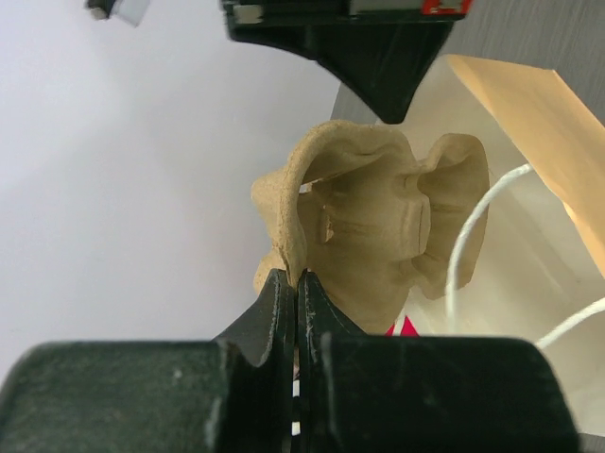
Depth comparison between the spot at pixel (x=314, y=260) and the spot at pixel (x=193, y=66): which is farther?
the spot at pixel (x=193, y=66)
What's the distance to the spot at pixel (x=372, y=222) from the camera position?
~19.9 cm
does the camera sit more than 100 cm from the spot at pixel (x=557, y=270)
no
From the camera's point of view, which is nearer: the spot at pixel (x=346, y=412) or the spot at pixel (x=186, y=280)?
the spot at pixel (x=346, y=412)
